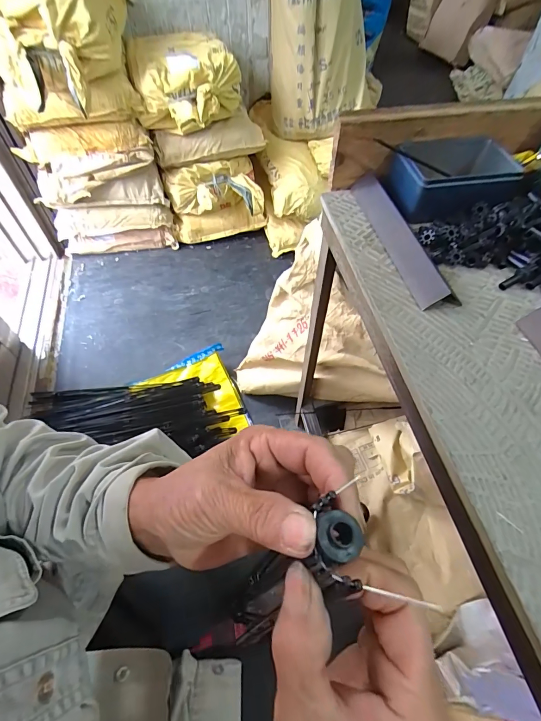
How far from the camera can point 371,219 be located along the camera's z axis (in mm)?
505

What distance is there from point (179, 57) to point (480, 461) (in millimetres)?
1778

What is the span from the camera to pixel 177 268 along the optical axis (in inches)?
66.57

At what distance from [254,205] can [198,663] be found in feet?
4.96

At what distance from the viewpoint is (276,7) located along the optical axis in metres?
1.39

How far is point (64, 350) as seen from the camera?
4.657ft

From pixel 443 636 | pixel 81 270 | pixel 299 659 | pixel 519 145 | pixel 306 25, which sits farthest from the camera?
pixel 81 270

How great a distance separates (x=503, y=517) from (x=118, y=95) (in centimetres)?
167.9

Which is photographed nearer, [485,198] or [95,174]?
[485,198]

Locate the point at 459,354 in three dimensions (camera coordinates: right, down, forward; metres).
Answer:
(0.198, -0.006, 0.380)

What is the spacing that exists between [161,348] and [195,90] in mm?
954

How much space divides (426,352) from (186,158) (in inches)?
58.93

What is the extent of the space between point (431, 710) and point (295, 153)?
1861 millimetres

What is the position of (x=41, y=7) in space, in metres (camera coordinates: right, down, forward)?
(-0.695, -1.073, 1.122)

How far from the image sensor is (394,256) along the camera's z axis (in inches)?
18.01

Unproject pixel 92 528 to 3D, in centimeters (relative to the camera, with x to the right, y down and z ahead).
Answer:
(-10.5, 9.9, 21.5)

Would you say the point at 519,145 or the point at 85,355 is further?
the point at 85,355

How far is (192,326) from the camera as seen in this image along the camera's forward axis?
149.0cm

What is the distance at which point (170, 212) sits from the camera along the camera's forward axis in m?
1.65

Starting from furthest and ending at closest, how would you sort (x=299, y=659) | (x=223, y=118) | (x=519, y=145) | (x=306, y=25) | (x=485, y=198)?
(x=223, y=118), (x=306, y=25), (x=519, y=145), (x=485, y=198), (x=299, y=659)

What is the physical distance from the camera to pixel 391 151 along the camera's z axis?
1.660 feet

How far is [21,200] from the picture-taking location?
1504 millimetres

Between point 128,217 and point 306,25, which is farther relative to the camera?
point 128,217
